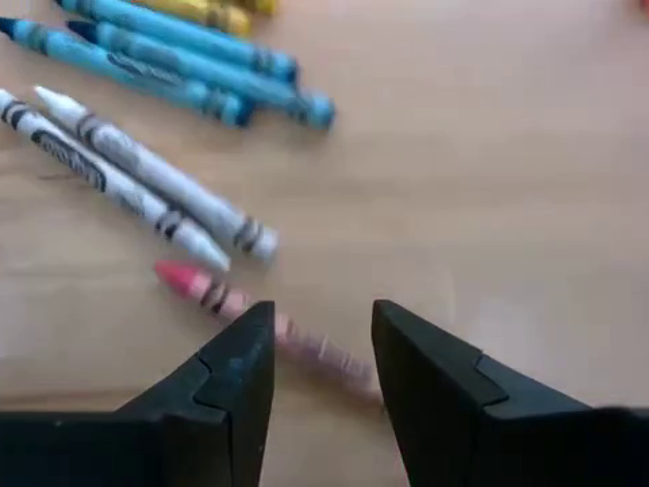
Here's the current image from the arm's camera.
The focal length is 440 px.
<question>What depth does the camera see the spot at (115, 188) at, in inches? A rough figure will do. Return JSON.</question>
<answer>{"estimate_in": 5}</answer>
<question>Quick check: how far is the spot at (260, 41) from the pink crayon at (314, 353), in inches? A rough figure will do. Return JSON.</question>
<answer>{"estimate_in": 4}</answer>
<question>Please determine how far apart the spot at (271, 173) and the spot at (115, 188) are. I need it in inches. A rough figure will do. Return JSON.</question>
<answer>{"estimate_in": 2}</answer>
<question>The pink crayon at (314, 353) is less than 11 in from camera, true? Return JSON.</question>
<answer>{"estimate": true}</answer>
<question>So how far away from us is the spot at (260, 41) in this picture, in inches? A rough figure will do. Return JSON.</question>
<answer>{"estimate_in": 6}</answer>
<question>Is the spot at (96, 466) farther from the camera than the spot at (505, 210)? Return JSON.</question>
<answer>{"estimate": false}</answer>
